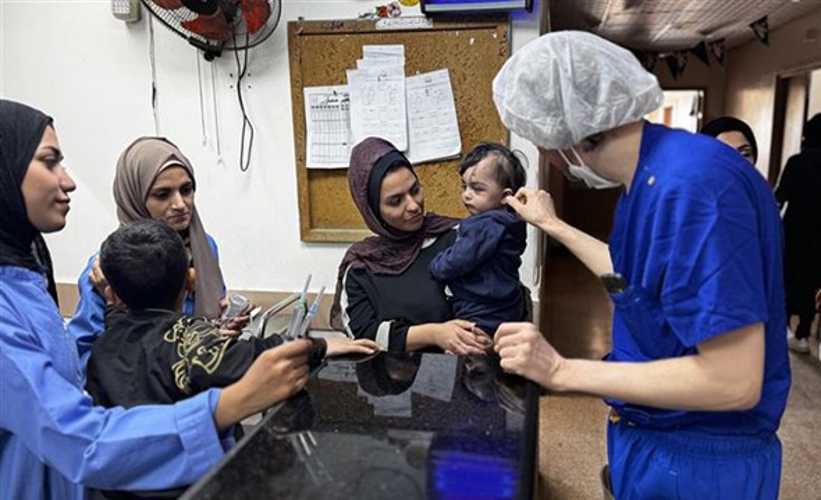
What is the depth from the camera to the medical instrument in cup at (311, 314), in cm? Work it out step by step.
Edges: (323, 286), (300, 336)
Real size parallel to the image plane ≈ 9.4 cm
Size in pixels = √((323 − 300)² + (336 − 286)²) = 55 px
Focal length ≈ 610 px
Depth = focal length × real size / size in pixels = 610 × 9.4 / 55 = 104.3 cm
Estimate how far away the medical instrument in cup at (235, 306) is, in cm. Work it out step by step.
Edges: (221, 317), (248, 300)
Real size parallel to the image plane ≈ 8.7 cm
Size in pixels = √((248 − 221)² + (317 − 300)²) = 32 px
Depth = focal length × real size / size in pixels = 610 × 8.7 / 32 = 165.8 cm
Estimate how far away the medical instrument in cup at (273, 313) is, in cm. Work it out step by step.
Edges: (296, 293), (256, 336)
Real size parallel to the image plane ≈ 10.7 cm
Size in pixels = √((296 − 256)² + (336 − 293)²) = 59 px
Depth = focal length × real size / size in pixels = 610 × 10.7 / 59 = 110.6 cm
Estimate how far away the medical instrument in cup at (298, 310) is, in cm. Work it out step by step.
Edges: (311, 274), (291, 338)
Real size parallel to the image plane ≈ 11.4 cm
Size in pixels = √((311 − 291)² + (338 − 274)²) = 67 px
Depth = focal length × real size / size in pixels = 610 × 11.4 / 67 = 103.8 cm
